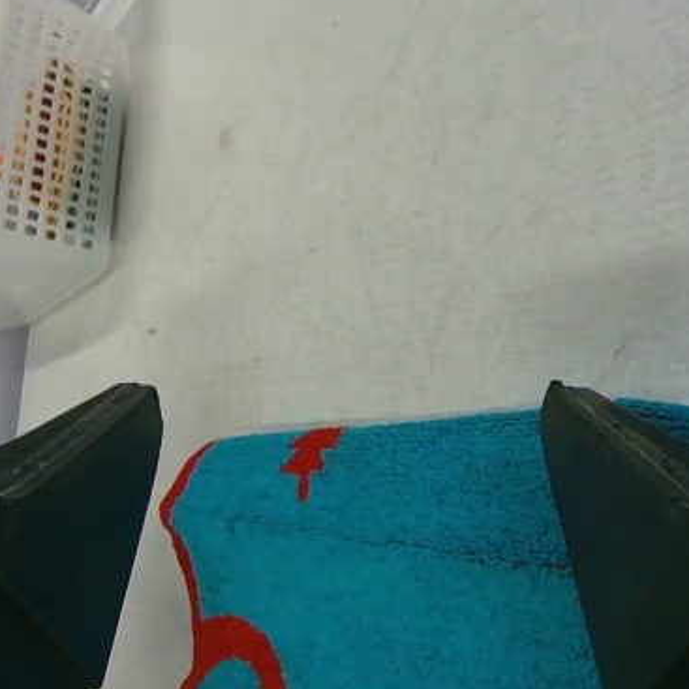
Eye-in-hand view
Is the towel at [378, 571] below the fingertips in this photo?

yes

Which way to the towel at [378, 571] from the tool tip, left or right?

right

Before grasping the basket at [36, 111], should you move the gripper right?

no

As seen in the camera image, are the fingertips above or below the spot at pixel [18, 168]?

below

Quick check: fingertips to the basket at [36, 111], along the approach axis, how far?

34 centimetres

